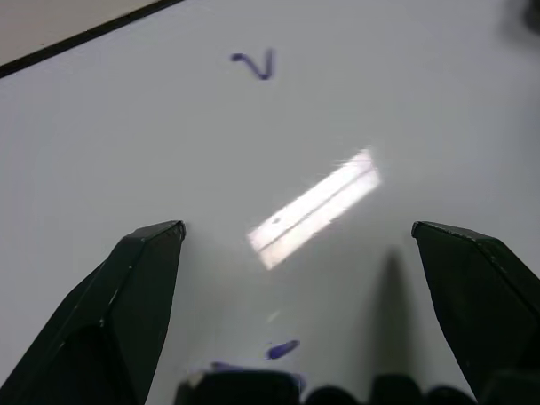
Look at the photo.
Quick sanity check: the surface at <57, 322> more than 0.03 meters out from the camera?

yes

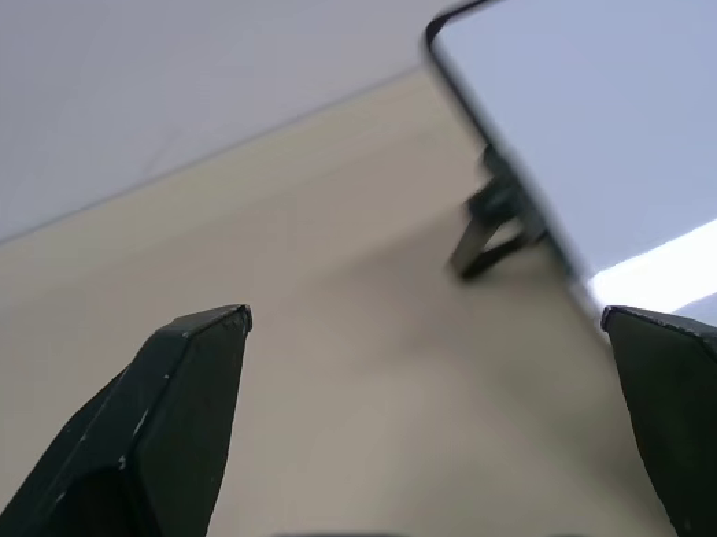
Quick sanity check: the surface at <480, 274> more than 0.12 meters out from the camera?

yes

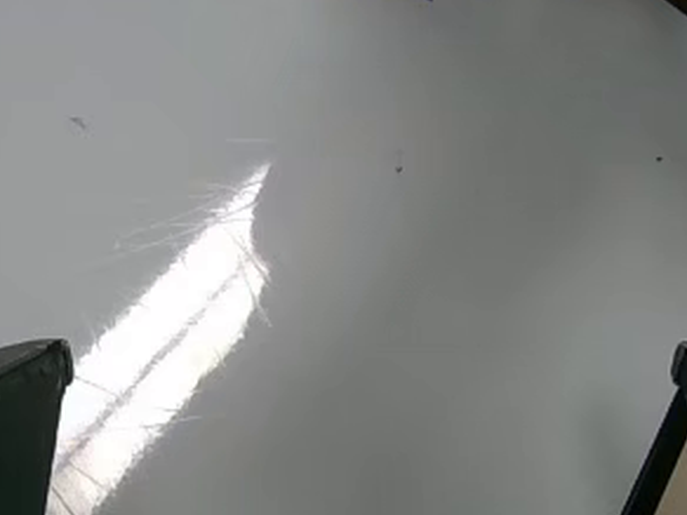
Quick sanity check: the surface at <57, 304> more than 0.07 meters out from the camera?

yes

